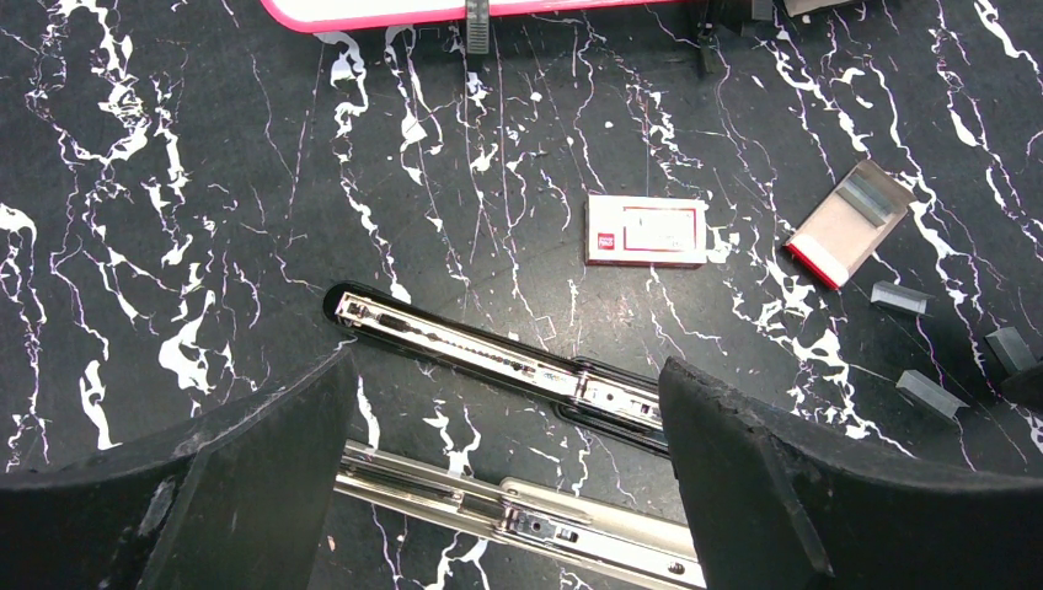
The white box at <646, 230> has a width of 0.039 m.
The camera is separated from the white box at <646, 230> by 0.307 m.
Lengthwise, the white box at <646, 230> comes in at around 0.069 m.
As far as I can tell, the red label is 0.306 m from the camera.
